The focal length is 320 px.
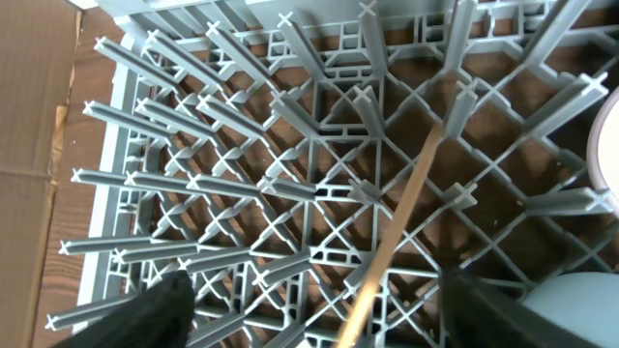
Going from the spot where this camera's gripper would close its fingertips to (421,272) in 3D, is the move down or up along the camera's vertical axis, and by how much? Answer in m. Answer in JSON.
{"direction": "down", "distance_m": 0.034}

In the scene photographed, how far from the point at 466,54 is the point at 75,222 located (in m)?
0.43

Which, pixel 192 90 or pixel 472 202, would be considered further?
pixel 192 90

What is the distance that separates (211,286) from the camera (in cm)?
26.2

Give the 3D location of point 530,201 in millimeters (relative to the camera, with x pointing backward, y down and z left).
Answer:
(-202, 18, -142)

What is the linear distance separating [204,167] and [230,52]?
4.67 inches

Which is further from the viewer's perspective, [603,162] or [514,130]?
[514,130]

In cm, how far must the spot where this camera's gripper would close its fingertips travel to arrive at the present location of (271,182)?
9.6

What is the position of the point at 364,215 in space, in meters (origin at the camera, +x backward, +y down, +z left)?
(-0.244, 0.031, -0.040)

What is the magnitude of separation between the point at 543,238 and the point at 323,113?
0.607 ft

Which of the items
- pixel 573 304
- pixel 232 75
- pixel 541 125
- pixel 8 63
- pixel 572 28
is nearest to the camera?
pixel 573 304

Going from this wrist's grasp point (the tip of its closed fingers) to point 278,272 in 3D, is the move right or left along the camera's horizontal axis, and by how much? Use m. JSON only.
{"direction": "left", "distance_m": 0.021}

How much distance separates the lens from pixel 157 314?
0.254ft

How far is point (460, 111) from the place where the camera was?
177 mm

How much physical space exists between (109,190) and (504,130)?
35.8cm

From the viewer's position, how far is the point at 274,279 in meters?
0.20

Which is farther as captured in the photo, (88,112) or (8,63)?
(8,63)

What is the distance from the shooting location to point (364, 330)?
8.94 inches

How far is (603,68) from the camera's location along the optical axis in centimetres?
20.8

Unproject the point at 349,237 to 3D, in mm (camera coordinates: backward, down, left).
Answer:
(-244, 49, -29)

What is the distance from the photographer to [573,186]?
0.665 feet

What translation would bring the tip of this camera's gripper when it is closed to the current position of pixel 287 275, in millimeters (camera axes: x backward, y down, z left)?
(-117, 35, 15)

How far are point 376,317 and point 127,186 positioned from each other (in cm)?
20.7

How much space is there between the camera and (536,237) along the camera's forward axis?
8.30 inches

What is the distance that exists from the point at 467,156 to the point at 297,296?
6.71 inches

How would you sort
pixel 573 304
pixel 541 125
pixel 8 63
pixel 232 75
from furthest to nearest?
1. pixel 8 63
2. pixel 232 75
3. pixel 541 125
4. pixel 573 304

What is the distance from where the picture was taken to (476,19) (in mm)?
235
